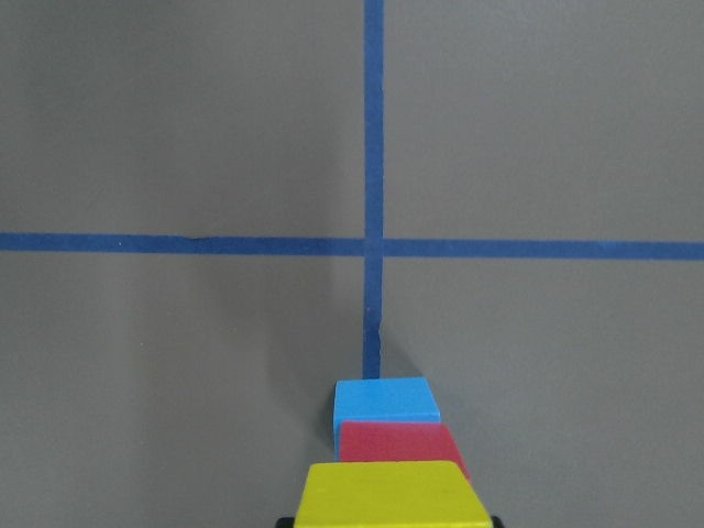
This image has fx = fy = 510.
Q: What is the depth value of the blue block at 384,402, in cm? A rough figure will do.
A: Its depth is about 25 cm.
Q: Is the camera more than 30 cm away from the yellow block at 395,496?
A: no
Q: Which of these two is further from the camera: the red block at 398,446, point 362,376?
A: Point 362,376 is further.
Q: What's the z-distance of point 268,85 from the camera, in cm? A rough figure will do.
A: Point 268,85 sits about 27 cm away.
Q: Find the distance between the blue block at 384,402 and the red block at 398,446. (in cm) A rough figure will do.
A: It comes to 4 cm.
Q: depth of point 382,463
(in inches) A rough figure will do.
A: The camera is 7 in from point 382,463.
